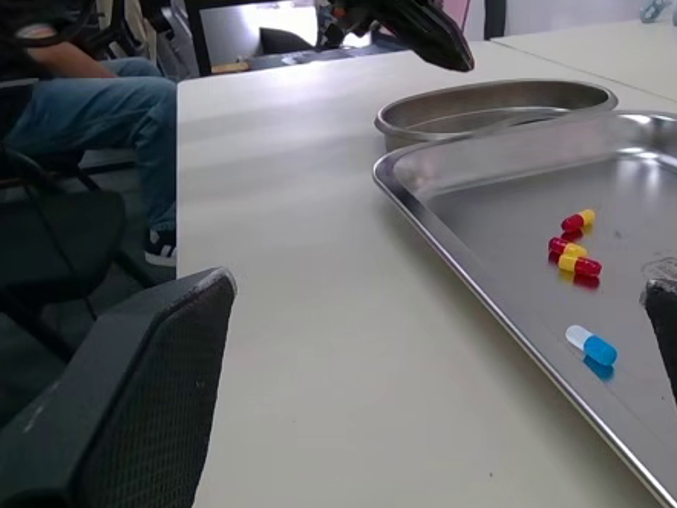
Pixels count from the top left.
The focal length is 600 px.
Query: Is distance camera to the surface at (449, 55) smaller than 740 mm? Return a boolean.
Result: true
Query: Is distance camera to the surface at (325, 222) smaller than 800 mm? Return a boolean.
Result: true
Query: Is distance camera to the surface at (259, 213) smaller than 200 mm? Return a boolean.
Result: false
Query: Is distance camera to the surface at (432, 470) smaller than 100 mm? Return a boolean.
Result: false
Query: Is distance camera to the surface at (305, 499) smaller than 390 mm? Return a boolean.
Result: true
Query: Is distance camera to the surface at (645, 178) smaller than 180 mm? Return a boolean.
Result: false
